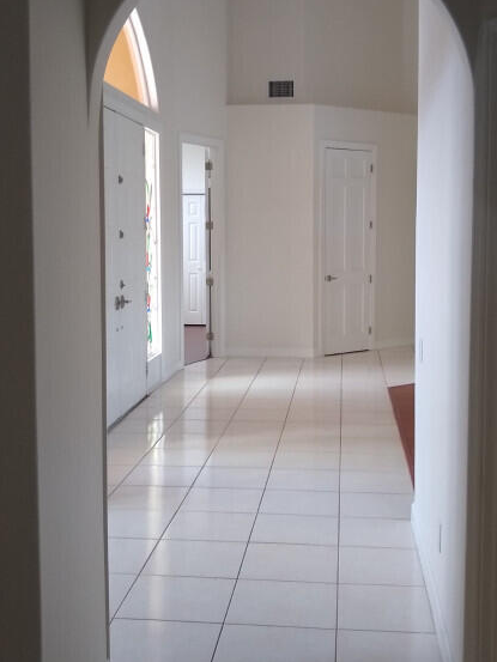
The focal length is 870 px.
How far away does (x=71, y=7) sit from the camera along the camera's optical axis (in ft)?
8.31

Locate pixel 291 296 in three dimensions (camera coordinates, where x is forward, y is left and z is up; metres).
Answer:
(9.83, -0.49, 0.40)

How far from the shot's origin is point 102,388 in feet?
9.85

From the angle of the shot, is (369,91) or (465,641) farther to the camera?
(369,91)

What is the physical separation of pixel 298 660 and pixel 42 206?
194cm

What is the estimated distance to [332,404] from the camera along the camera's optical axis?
754 centimetres

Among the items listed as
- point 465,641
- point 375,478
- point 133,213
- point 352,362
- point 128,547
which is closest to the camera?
point 465,641

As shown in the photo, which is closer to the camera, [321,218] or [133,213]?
[133,213]

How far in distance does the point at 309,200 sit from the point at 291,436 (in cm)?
390

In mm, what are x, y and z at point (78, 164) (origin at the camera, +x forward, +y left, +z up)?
(2660, 527, 516)

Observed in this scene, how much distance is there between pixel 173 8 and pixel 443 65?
217 inches

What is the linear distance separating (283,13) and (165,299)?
381 centimetres

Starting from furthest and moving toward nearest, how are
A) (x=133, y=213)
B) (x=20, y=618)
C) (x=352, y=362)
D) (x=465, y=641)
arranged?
(x=352, y=362) → (x=133, y=213) → (x=465, y=641) → (x=20, y=618)

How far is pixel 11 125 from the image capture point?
7.17 feet

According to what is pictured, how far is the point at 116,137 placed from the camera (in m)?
6.67

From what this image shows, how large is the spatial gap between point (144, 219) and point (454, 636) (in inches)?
207

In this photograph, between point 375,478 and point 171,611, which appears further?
point 375,478

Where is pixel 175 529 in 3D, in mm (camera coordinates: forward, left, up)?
(4549, 379, -1027)

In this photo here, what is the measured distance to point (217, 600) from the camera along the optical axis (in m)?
3.73

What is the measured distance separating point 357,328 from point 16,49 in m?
8.39

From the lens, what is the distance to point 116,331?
670 centimetres

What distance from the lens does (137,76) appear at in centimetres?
761

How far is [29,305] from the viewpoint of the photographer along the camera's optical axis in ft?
7.39
